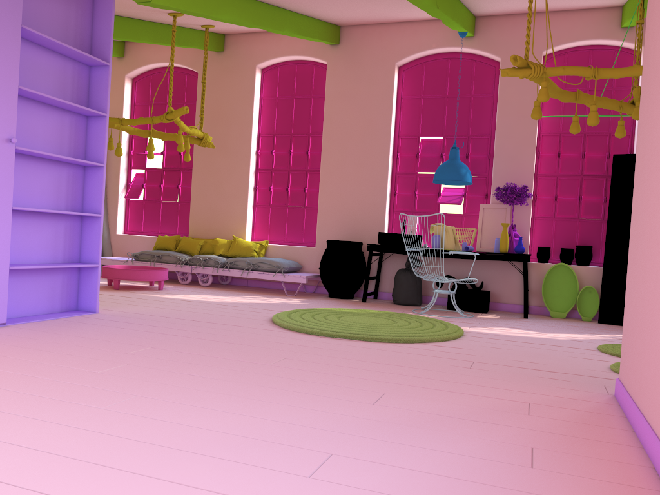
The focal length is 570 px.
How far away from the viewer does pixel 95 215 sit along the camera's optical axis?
17.4 ft

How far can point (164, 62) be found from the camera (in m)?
9.87

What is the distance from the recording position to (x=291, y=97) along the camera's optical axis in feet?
30.5

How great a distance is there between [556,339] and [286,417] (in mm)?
3809

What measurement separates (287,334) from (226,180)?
16.7 feet

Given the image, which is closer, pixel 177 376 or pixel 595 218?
pixel 177 376

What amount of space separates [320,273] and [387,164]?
6.32 ft

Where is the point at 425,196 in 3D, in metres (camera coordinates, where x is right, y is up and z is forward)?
(1.43, 0.86, 8.56)

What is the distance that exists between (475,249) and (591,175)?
1.83m

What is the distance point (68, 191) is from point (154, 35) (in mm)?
3474

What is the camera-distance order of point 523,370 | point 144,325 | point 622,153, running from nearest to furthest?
point 523,370 → point 144,325 → point 622,153

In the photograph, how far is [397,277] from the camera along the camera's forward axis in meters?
7.93

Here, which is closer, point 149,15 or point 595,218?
point 149,15

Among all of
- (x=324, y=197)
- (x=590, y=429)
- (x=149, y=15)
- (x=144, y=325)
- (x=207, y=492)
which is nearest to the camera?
(x=207, y=492)

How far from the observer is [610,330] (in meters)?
6.56

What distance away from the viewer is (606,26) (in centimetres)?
754

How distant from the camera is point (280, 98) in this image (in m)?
9.37

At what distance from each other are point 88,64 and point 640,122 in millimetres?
4642

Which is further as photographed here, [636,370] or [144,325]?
[144,325]

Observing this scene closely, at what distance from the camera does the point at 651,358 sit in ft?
8.47

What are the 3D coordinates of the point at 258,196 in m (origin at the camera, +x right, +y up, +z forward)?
(-1.18, 0.96, 9.50)

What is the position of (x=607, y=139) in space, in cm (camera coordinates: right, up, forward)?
(375, 155, 773)

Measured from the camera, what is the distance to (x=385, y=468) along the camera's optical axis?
6.96ft
